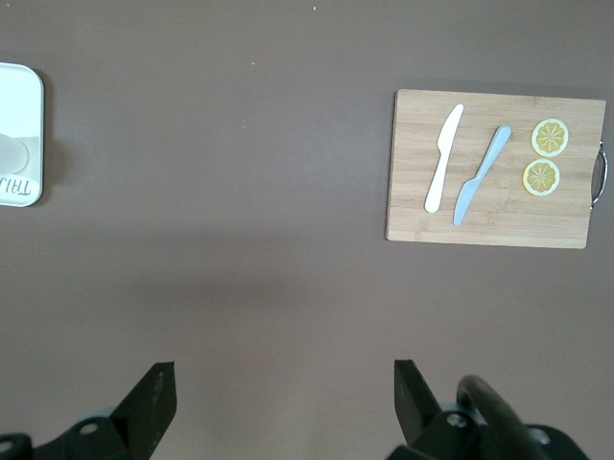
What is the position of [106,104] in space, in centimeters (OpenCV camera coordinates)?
(-32.4, -20.2, 58.7)

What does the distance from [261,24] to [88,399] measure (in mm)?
696

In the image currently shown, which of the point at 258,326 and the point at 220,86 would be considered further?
the point at 258,326

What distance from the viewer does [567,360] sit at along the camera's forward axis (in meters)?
0.64

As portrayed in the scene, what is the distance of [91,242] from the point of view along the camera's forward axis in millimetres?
613

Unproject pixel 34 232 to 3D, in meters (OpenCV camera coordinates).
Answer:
(-0.457, 0.001, 0.610)

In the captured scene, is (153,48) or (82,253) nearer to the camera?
(153,48)

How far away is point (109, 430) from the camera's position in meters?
0.10

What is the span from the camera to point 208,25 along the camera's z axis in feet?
1.88

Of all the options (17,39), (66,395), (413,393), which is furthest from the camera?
(66,395)

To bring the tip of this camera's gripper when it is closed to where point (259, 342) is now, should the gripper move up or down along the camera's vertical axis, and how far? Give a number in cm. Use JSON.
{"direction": "down", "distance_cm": 13.1}

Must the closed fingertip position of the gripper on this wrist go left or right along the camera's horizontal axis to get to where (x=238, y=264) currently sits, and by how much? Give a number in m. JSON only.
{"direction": "left", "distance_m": 0.107}

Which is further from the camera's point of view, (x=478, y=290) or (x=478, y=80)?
(x=478, y=290)

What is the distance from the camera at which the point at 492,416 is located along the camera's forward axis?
0.361ft

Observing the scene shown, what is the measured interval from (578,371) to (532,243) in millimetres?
251

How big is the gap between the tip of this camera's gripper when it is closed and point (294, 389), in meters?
0.53

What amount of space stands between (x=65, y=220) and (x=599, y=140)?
0.88 m

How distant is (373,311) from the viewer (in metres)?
0.63

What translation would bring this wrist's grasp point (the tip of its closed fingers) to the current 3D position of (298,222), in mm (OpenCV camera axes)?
(-6, -74, 448)

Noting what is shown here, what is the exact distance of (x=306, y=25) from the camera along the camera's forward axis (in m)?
0.57

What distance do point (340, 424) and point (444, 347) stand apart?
228 mm

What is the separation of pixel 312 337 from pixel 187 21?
0.55 metres

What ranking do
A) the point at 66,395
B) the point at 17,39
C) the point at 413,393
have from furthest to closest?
the point at 66,395 → the point at 17,39 → the point at 413,393

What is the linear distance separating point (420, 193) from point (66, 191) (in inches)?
22.64

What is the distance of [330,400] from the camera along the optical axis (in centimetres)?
64.8

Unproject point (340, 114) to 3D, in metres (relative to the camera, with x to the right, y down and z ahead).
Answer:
(0.049, -0.187, 0.592)

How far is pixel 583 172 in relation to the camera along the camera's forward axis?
0.59 m
